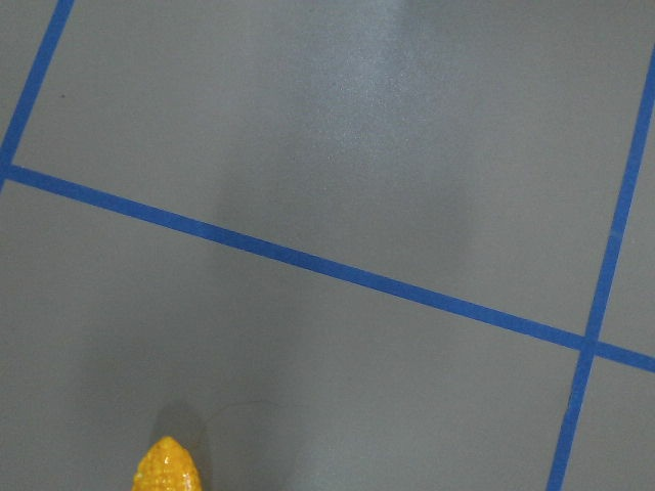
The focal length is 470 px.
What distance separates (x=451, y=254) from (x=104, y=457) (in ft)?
0.833

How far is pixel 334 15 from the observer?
32.0cm

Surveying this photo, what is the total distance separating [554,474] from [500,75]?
0.269 meters

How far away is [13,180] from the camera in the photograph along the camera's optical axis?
29.9 cm

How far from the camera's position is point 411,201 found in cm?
31.5

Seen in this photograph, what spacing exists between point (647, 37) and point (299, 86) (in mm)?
251

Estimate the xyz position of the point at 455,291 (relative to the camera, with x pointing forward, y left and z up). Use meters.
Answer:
(0.312, -0.085, -0.031)

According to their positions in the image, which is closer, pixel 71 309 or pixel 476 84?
pixel 71 309

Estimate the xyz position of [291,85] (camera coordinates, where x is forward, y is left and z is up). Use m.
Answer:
(0.315, 0.024, 0.106)

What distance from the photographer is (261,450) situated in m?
0.296

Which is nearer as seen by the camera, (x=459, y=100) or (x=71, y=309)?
(x=71, y=309)

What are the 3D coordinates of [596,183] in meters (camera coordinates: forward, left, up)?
(0.324, -0.184, 0.041)

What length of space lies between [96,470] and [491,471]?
24.9 centimetres

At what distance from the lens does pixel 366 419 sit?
0.992 feet

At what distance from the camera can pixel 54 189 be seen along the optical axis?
30.0cm

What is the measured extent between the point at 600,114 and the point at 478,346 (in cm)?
18.3

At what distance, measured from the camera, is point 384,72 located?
0.320 m

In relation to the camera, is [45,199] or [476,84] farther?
[476,84]

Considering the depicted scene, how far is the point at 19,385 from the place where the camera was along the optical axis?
29.0cm

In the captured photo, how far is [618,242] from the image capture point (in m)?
0.322

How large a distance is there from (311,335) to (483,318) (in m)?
0.114
